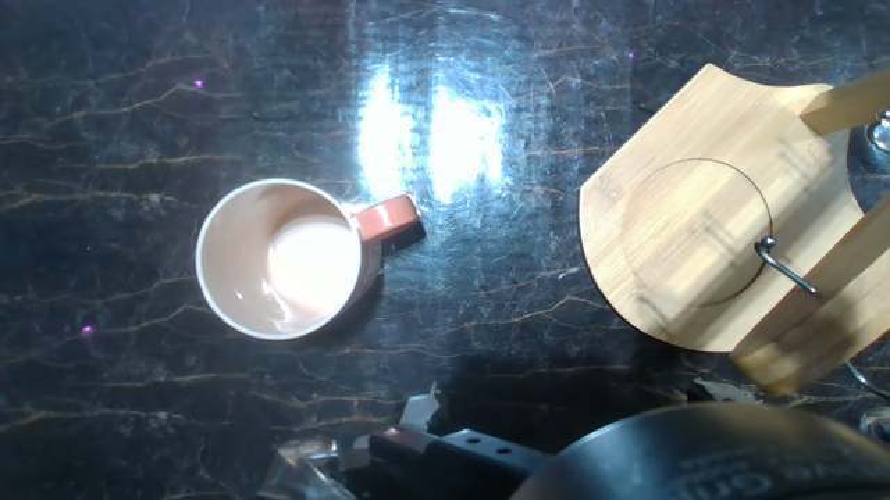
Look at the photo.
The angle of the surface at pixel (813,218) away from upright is 88°.
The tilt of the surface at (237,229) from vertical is 2°.
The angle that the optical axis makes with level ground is 88°.
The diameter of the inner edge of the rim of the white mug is 3.1 inches.
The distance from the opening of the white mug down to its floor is 4.0 inches.
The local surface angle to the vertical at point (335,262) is 86°.
